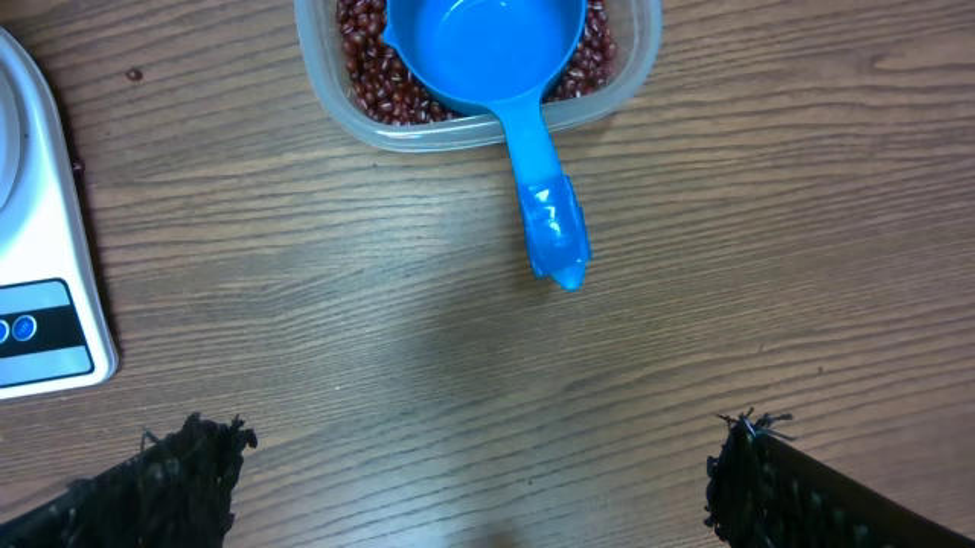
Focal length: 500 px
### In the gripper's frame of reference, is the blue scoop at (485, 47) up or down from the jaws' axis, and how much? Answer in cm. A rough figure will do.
7 cm up.

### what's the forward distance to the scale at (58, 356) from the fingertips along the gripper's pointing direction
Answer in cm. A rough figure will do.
15 cm.

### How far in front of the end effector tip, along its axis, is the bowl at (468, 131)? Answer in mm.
156 mm.

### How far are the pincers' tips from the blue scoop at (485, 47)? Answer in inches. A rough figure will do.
9 in.

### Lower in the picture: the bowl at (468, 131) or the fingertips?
The fingertips.

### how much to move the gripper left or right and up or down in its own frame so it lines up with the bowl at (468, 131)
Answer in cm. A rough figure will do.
1 cm left; 4 cm up.

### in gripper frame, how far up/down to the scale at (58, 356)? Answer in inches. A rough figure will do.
3 in down.

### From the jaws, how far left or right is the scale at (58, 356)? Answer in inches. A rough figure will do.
9 in left.

